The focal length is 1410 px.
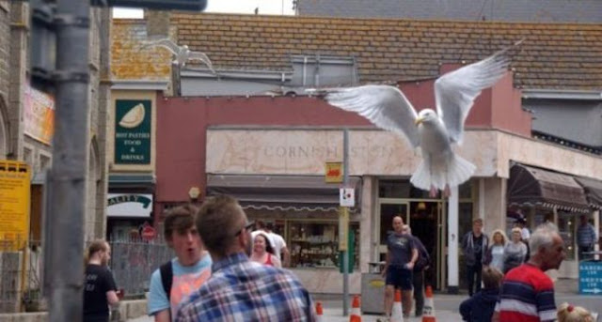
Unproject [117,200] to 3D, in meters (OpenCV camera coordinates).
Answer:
(-4.48, 0.96, 34.44)

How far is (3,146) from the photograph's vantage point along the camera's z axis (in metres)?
23.4

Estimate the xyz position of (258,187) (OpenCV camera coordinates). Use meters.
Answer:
(-1.01, 0.62, 33.47)

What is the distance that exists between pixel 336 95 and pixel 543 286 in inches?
408

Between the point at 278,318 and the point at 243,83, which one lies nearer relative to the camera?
the point at 278,318

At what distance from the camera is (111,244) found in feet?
74.3

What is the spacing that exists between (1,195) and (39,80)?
15.1 metres

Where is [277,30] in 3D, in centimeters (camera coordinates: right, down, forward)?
(-74, -401, 4328)

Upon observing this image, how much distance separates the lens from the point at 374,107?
1870cm

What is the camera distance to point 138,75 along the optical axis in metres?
35.2

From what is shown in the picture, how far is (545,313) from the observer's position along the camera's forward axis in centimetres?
817

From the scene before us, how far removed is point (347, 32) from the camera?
43219mm

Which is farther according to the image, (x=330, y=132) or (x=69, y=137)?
(x=330, y=132)

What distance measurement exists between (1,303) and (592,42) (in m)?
27.8

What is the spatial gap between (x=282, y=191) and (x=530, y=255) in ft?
81.5

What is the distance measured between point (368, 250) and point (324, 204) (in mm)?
1502

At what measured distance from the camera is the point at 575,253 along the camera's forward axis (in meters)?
37.8

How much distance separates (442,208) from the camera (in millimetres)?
33500

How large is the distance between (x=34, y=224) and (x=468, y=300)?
1408cm

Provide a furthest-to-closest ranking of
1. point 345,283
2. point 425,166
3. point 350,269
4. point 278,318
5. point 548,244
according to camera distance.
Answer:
point 350,269 > point 345,283 > point 425,166 > point 548,244 > point 278,318

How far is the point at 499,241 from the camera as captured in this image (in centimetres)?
2192

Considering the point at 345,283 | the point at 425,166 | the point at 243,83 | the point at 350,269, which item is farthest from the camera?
the point at 243,83

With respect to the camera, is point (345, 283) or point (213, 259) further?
point (345, 283)
